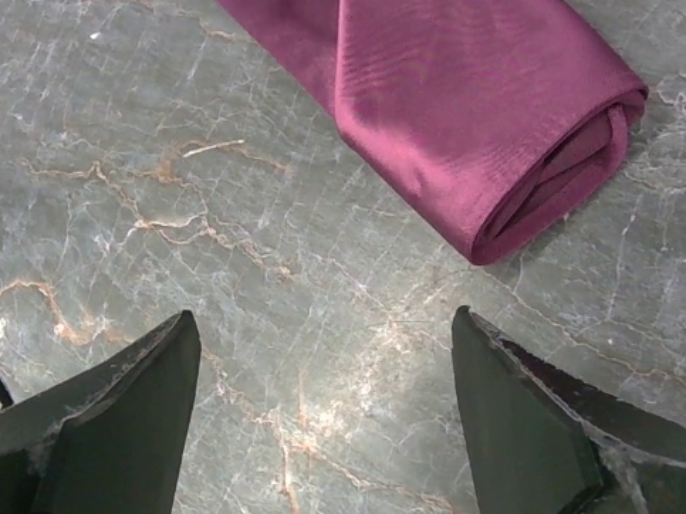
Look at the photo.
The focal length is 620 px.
<question>What's the distance to the surface at (396, 39) from the camera position?
A. 3.9 inches
B. 8.5 inches</question>
<answer>B</answer>
<question>Give me the range from the camera to the surface at (443, 506).
A. 4.6 inches
B. 8.0 inches
C. 2.6 inches</question>
<answer>B</answer>
<question>Which would the camera see as farther away: the surface at (111, 131) or the surface at (377, 44)?
A. the surface at (111, 131)
B. the surface at (377, 44)</question>
<answer>A</answer>
<question>What depth would a depth sensor at the camera report for the surface at (537, 2)?
A. 36.0 inches
B. 7.8 inches
C. 3.6 inches
D. 16.7 inches</question>
<answer>B</answer>
